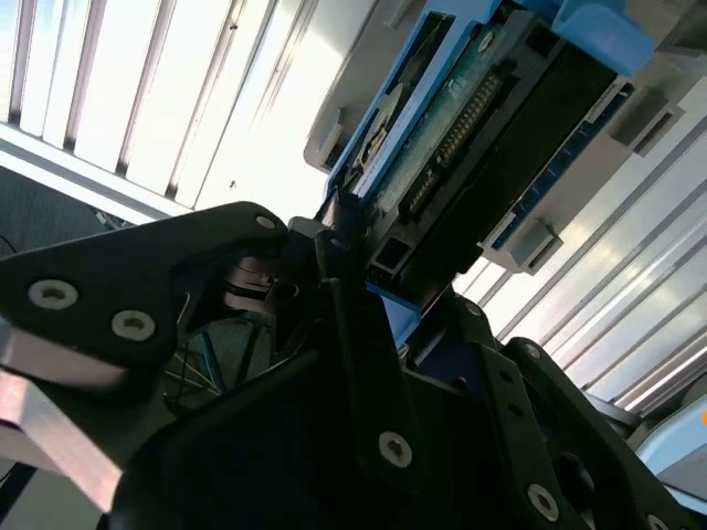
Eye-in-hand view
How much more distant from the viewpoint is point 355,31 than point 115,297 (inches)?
Roughly 8.3 in
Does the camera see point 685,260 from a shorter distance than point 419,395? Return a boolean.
False
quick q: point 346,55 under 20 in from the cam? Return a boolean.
True
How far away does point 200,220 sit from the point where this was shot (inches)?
Roughly 4.0 in
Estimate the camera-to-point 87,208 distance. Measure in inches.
Roughly 50.5 in
